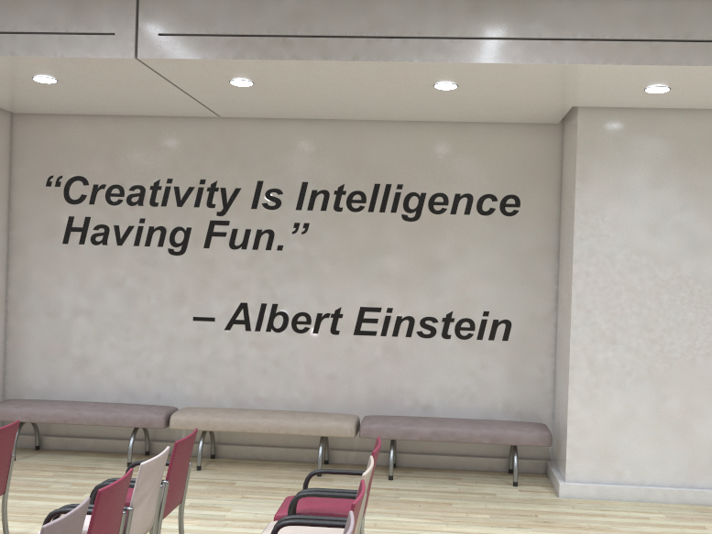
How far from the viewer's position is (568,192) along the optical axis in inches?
301

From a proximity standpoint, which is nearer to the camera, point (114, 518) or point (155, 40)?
point (114, 518)

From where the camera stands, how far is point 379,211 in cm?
829

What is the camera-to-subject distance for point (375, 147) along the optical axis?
829cm

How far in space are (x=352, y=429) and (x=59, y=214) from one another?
3.83 m

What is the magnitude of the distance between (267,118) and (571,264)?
3413 mm

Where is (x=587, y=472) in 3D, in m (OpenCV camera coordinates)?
(2.09, 1.85, 7.23)

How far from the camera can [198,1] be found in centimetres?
604

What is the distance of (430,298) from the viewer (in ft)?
27.0

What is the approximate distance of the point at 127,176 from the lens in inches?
337

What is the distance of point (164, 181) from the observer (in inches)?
335

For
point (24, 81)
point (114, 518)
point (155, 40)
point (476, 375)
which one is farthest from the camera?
point (476, 375)

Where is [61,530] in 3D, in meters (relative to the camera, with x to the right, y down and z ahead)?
(-1.27, 1.14, 3.55)

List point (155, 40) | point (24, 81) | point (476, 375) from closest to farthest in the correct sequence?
1. point (155, 40)
2. point (24, 81)
3. point (476, 375)

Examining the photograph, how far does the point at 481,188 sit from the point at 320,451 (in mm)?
3051

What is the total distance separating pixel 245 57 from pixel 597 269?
141 inches

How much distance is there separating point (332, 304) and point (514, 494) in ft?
8.48

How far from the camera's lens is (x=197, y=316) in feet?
27.8

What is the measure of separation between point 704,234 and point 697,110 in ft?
3.64

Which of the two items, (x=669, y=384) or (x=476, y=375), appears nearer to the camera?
(x=669, y=384)

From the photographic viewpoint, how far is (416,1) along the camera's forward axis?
5.87 m

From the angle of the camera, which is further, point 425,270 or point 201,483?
point 425,270

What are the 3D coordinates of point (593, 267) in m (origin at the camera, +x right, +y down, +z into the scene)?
(2.13, 0.01, 7.24)
